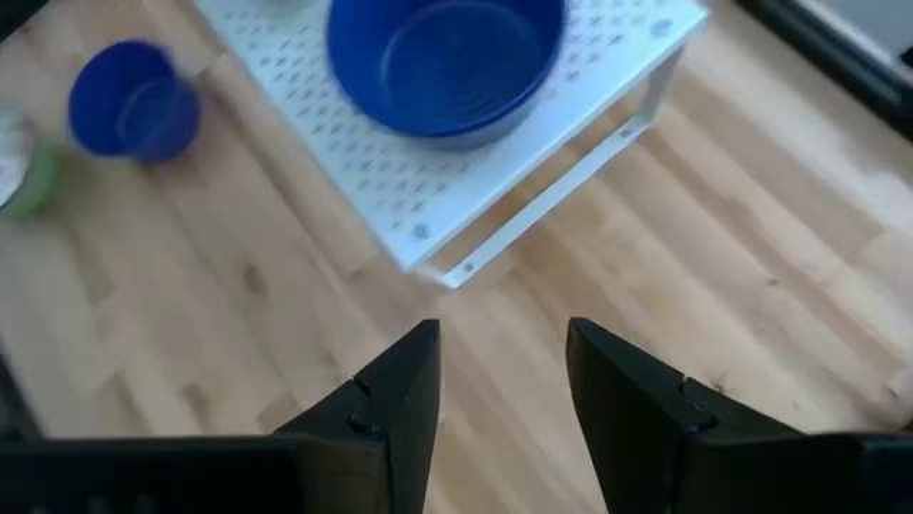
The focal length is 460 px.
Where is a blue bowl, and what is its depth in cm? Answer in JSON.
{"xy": [134, 100], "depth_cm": 47.8}
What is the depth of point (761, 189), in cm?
35.5
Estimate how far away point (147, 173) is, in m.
0.466
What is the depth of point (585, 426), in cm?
9.2
